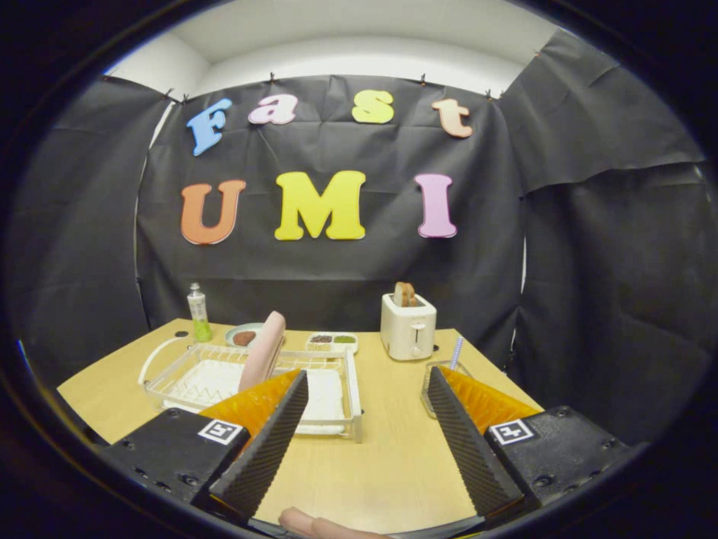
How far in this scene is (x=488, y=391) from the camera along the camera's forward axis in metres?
0.094

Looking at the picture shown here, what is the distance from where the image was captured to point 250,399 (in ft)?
0.312

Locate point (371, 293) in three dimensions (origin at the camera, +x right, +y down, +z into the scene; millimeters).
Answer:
(48, 105, 922)

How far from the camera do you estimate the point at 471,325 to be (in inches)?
37.14

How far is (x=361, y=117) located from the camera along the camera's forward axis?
0.853 m

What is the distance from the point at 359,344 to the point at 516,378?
80.9 centimetres

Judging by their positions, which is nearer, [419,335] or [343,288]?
[419,335]

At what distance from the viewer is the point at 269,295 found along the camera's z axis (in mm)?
902

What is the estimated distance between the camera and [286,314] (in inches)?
35.90

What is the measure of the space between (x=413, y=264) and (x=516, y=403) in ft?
2.829

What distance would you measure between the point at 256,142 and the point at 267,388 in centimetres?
106.8

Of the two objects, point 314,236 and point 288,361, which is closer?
point 288,361

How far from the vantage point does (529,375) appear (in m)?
0.772

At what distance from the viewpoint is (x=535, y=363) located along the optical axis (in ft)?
2.465

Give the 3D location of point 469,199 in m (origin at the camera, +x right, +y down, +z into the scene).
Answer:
(0.457, -0.338, 0.908)

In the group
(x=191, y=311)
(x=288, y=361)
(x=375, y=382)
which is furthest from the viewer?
(x=191, y=311)

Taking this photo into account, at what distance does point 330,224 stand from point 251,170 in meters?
0.429
